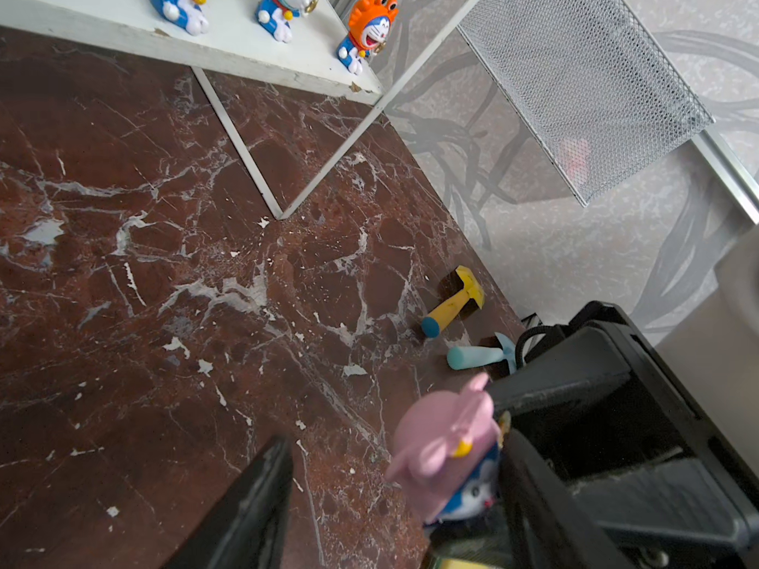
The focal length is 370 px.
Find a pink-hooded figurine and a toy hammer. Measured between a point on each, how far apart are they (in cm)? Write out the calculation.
Pink-hooded figurine: pixel (443, 468), depth: about 8.5 cm
Toy hammer: pixel (446, 310), depth: about 46.0 cm
Offset in the image plane: about 6.1 cm
Depth offset = 46.0 - 8.5 = 37.5 cm
Distance = sqrt(offset in the image plane^2 + depth offset^2) = sqrt(6.1^2 + 37.5^2) = 38.0 cm
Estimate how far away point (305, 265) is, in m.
0.368
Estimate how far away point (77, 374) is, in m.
0.206
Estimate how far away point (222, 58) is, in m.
0.172
